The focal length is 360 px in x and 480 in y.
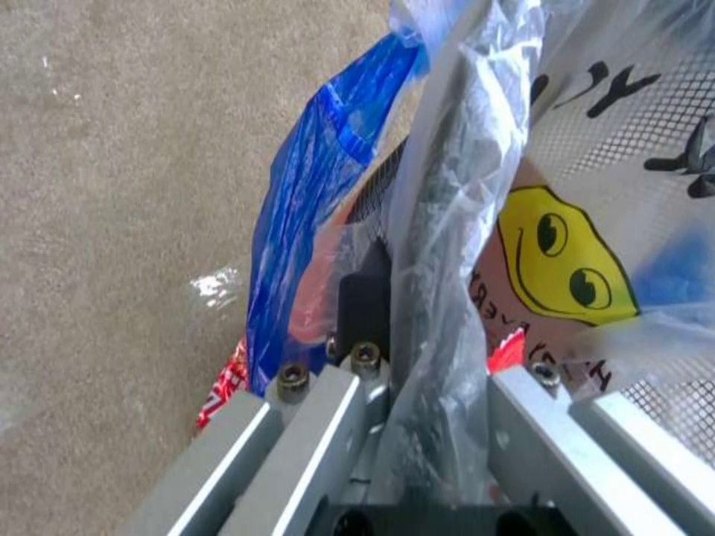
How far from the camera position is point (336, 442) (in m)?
0.08

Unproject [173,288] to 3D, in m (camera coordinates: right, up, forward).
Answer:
(-0.195, -0.016, 0.384)

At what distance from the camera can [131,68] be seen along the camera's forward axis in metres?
0.39

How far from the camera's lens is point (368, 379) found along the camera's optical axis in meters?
0.10

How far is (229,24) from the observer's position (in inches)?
17.74

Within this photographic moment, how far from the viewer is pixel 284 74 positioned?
18.91 inches

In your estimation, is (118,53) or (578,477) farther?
(118,53)

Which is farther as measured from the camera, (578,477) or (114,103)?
(114,103)

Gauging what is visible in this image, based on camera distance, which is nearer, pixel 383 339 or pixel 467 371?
pixel 467 371

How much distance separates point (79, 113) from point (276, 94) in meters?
0.21

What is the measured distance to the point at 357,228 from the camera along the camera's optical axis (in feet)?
0.54

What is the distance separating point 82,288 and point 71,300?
0.01 m

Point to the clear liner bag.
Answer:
(447, 246)

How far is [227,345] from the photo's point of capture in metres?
0.40

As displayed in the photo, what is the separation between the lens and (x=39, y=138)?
0.34 m

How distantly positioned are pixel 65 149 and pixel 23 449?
20.9 centimetres

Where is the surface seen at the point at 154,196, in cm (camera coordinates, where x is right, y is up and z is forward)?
(-21.6, 5.7, 38.6)

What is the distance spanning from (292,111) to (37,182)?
275 mm
